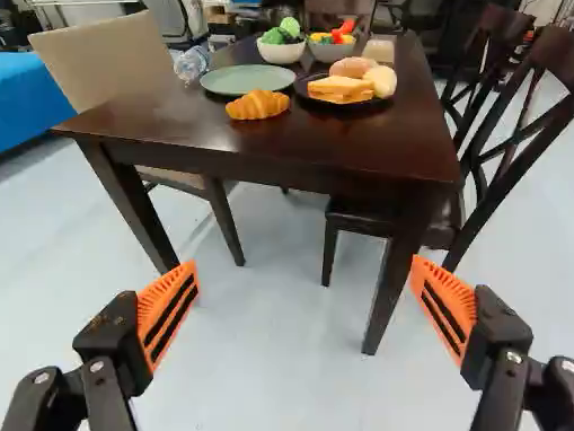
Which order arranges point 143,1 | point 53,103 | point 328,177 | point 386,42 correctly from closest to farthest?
point 328,177, point 386,42, point 53,103, point 143,1

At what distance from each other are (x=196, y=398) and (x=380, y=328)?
583 millimetres

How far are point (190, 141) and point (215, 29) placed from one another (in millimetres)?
4190

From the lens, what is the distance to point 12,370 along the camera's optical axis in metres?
0.93

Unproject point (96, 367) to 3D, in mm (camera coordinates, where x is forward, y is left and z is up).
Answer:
(109, 73, -58)

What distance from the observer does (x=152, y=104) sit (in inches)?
25.78

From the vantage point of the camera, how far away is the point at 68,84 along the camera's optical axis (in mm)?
854

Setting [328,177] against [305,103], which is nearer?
[328,177]

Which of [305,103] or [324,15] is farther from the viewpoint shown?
[324,15]

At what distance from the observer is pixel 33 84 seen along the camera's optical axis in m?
1.83

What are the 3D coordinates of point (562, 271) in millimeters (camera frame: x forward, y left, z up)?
(999, -1113, -227)

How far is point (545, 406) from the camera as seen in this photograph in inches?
3.76

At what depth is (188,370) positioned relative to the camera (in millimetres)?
893

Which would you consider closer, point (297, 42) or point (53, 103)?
point (297, 42)

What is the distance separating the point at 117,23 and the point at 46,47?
0.26m

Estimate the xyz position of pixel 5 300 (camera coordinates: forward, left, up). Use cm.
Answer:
(111.8, 110.6, -33.4)

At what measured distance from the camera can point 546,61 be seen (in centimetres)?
56.9

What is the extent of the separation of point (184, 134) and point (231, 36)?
4050 mm

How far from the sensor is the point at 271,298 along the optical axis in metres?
1.05

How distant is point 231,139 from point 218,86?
11.60 inches

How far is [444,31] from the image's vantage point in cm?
270.9

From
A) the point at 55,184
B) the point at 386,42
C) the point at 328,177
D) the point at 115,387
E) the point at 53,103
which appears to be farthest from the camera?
the point at 53,103

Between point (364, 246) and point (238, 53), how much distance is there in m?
0.93
